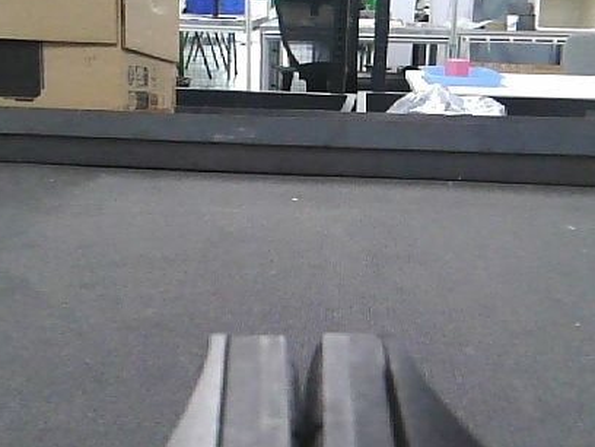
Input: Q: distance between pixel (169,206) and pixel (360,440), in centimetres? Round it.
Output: As the crow flies, pixel (169,206) to pixel (360,440) is 74 cm.
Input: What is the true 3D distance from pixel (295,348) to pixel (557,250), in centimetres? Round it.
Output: Between pixel (295,348) and pixel (557,250), the distance is 32 cm.
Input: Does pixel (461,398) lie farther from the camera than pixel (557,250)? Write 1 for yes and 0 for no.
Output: 0
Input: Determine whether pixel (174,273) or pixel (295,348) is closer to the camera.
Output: When pixel (174,273) and pixel (295,348) are compared by distance to the camera, the closer is pixel (295,348).
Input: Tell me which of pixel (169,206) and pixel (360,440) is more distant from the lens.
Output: Checking pixel (169,206) against pixel (360,440), the farther from the camera turns out to be pixel (169,206).
